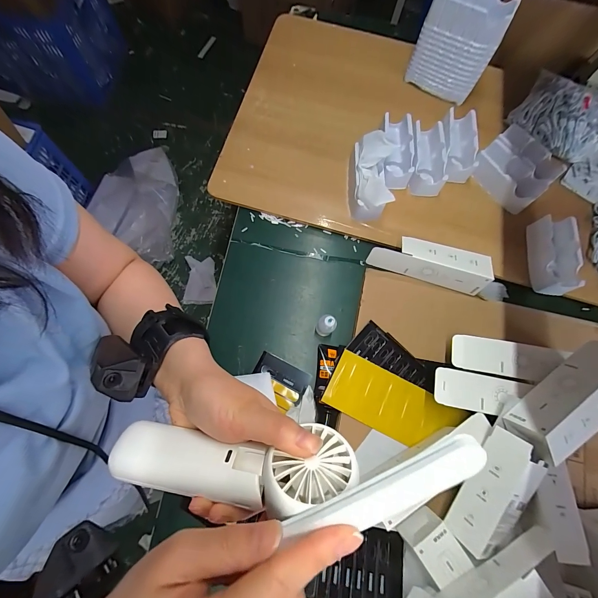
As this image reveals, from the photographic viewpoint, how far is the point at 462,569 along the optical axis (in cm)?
45.1

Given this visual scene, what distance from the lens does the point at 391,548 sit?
506 millimetres

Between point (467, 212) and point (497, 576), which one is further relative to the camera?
point (467, 212)

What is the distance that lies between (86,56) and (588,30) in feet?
6.124

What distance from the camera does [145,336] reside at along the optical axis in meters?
0.259

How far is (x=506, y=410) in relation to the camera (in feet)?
1.627

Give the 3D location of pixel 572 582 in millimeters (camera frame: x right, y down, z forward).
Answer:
(422, 438, 463)

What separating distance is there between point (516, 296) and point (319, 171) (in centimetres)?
53.3

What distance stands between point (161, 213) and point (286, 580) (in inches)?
55.54

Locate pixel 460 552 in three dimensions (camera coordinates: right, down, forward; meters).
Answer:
(0.249, 0.392, 0.461)

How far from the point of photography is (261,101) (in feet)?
2.435

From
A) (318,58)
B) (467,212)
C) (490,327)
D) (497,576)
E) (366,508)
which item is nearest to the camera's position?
(366,508)

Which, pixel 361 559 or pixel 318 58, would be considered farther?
pixel 318 58

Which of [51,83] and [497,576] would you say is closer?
[497,576]

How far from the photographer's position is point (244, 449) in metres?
0.191

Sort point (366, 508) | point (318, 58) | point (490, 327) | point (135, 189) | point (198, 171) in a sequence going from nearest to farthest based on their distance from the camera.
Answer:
point (366, 508) → point (490, 327) → point (318, 58) → point (135, 189) → point (198, 171)

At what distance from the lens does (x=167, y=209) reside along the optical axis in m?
1.287

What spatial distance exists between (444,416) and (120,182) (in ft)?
5.053

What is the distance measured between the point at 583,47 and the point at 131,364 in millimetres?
1373

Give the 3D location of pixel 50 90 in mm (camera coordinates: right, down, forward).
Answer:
(-1147, -963, 1366)

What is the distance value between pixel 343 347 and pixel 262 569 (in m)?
0.460

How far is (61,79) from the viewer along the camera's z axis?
1.335 m

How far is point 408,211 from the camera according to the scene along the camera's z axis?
693 mm
